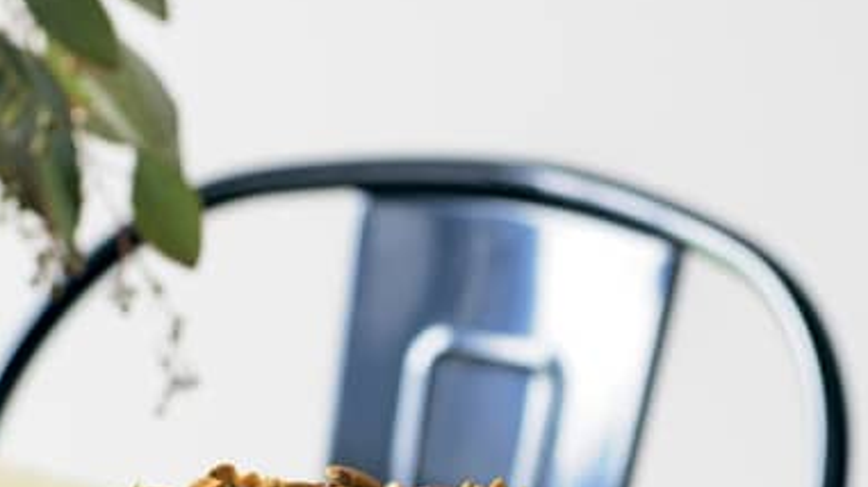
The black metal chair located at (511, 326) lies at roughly 2.10m from the camera.
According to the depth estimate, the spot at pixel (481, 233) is 2.11m from the camera.
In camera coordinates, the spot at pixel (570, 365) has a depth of 2.07m.
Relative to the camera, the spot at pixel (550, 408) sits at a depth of 2.08m.
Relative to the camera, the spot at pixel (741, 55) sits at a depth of 2.90m.
